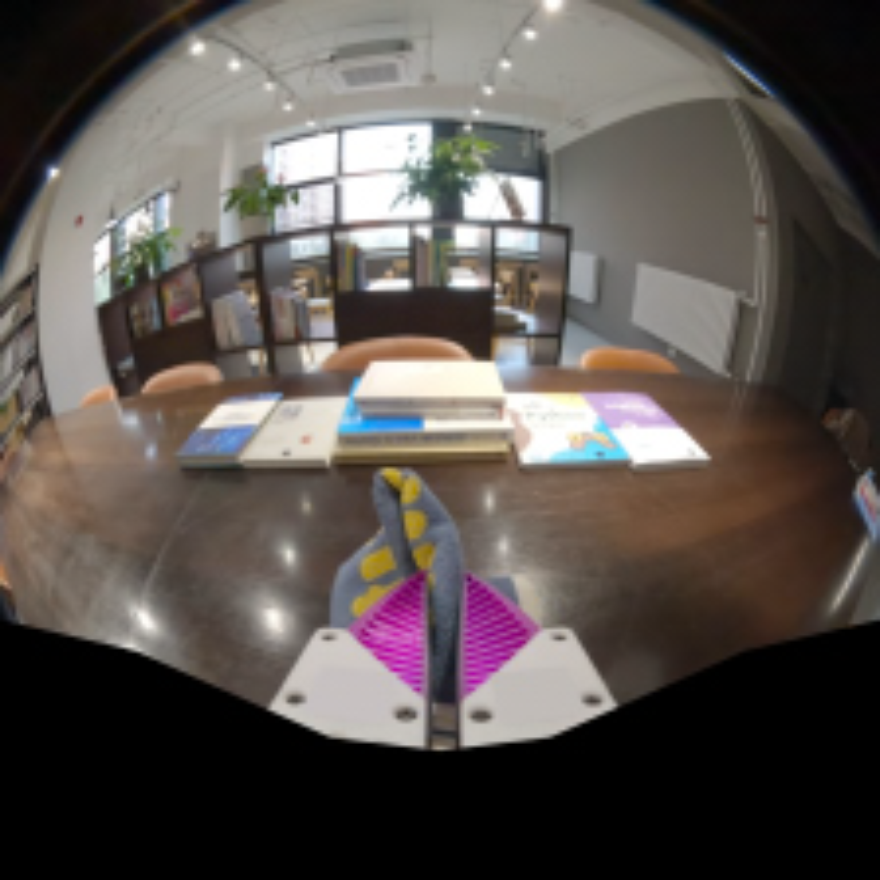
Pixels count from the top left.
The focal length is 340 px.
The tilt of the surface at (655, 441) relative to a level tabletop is 1°.
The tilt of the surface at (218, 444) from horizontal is 1°.
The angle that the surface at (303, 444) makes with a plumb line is 90°.
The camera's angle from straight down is 57°.
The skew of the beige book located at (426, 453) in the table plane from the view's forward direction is 87°.
